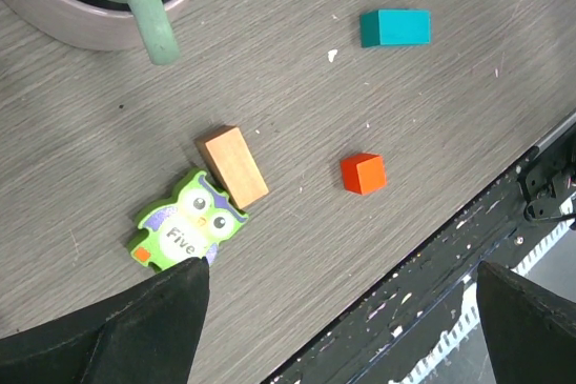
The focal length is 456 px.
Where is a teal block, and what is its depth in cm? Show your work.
Location: (394, 27)
Edge pixels: (359, 29), (431, 26)
Apparent span = √((431 − 359)² + (29 − 26)²) = 72 px
True span ≈ 5.7 cm
Depth = focal length × true span / apparent span = 456 × 5.7 / 72 = 36.1 cm
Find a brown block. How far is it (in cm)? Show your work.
Location: (232, 164)
Edge pixels: (214, 130), (250, 203)
Apparent span = √((250 − 214)² + (203 − 130)²) = 81 px
True span ≈ 5.2 cm
Depth = focal length × true span / apparent span = 456 × 5.2 / 81 = 29.3 cm
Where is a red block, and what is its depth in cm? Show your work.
Location: (363, 173)
Edge pixels: (341, 178), (385, 169)
Apparent span = √((385 − 341)² + (178 − 169)²) = 45 px
True span ≈ 3.5 cm
Depth = focal length × true span / apparent span = 456 × 3.5 / 45 = 35.5 cm
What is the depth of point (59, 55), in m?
0.254
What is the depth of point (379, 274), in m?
0.414
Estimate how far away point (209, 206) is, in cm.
29.9
